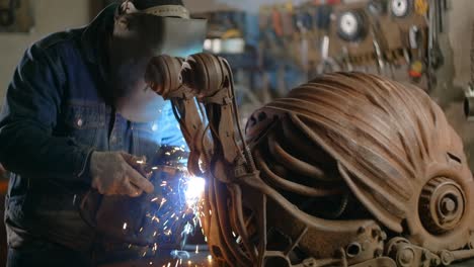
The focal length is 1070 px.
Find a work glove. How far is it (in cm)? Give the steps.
Pixel: (119, 174)
Edges: (90, 163), (153, 188)
Size in pixels = √((153 - 90)² + (188 - 163)²) = 68 px
Actual size ≈ 18.0 cm
Distance = focal length × actual size / size in pixels = 1070 × 18.0 / 68 = 283.2 cm
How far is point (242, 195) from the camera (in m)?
2.69
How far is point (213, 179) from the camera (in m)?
2.73
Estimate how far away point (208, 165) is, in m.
2.73
